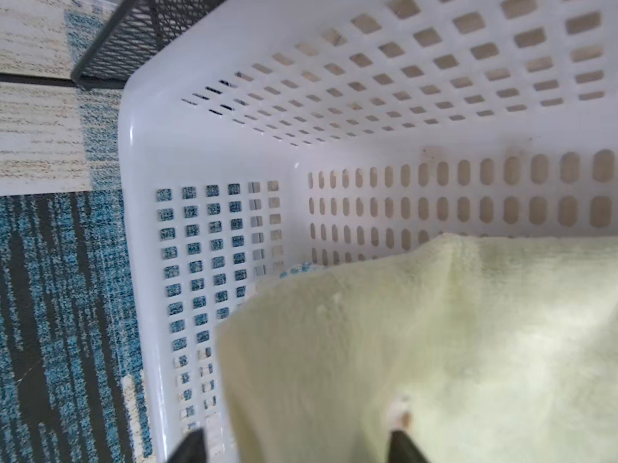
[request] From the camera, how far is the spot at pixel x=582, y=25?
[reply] Depth: 8.1 cm.
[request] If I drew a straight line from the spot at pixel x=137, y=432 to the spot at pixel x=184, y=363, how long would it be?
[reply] ~12.4 cm
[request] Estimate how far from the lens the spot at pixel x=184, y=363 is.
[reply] Depth: 20.2 cm.
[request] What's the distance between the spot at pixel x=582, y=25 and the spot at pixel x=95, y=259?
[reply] Close to 29.5 cm.
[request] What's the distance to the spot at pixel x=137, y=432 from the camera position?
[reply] About 27.1 cm.
